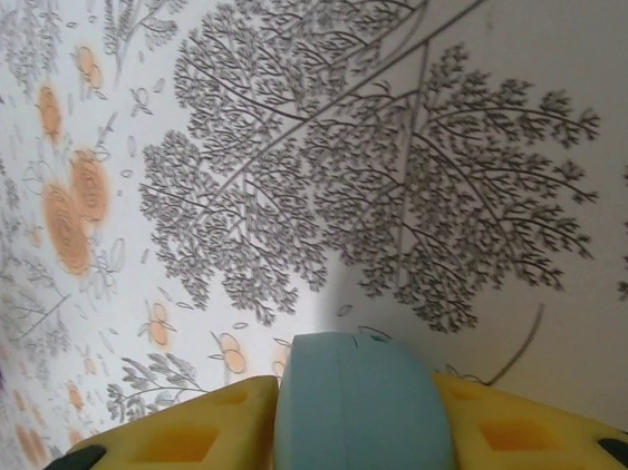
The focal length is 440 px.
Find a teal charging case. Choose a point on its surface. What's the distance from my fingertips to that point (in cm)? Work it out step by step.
Where the fingertips would meet: at (349, 394), depth ≈ 9.3 cm
Teal charging case: at (357, 446), depth ≈ 6.6 cm
Ahead = object depth - fingertip depth = 6.6 - 9.3 = -2.7 cm
Right of the fingertips ≈ 0.1 cm
Down from the fingertips ≈ -0.2 cm
Total distance = √(ahead² + right² + down²) = √((-2.7)² + 0.1² + (-0.2)²) = 2.7 cm
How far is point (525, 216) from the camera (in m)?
0.080
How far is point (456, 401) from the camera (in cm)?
7.6
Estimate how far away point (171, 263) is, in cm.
15.8
